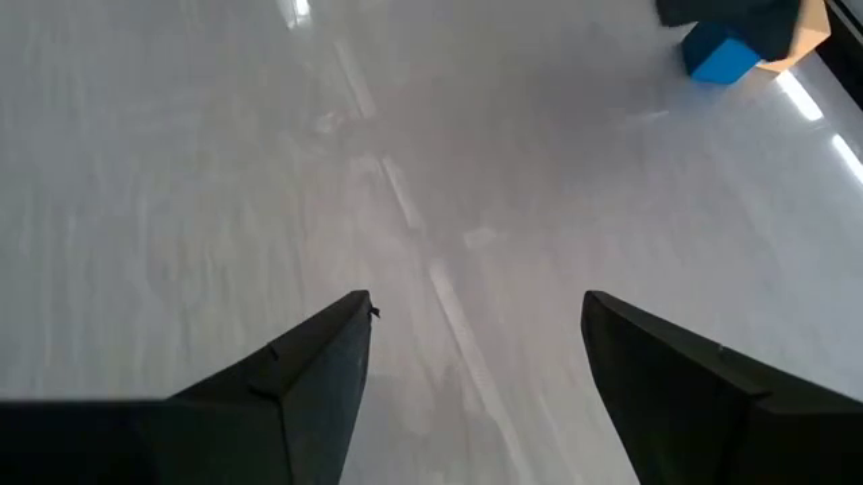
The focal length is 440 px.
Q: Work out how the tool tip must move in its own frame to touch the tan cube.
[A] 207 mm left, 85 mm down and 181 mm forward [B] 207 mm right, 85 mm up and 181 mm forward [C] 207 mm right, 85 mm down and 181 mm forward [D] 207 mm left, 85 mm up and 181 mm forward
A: [B] 207 mm right, 85 mm up and 181 mm forward
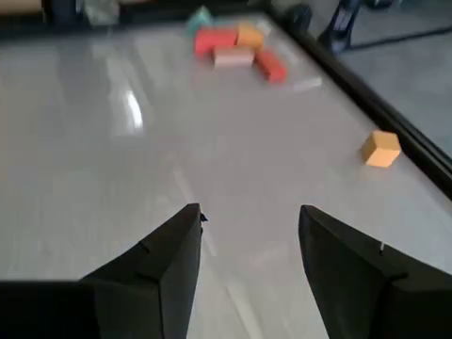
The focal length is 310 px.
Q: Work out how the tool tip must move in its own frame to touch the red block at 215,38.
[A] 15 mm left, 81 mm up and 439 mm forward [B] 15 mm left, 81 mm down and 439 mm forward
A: [A] 15 mm left, 81 mm up and 439 mm forward
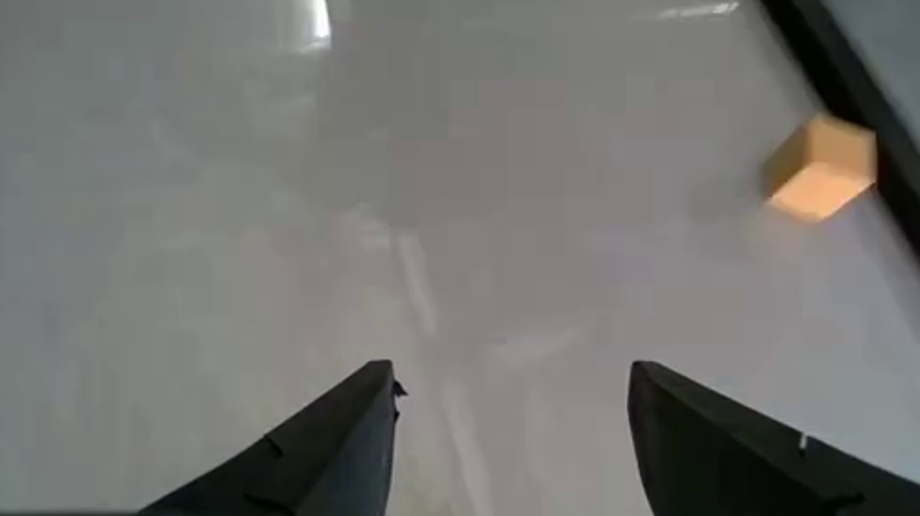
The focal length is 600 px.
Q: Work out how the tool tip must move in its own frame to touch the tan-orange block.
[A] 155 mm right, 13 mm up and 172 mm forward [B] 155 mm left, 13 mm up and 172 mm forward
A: [A] 155 mm right, 13 mm up and 172 mm forward
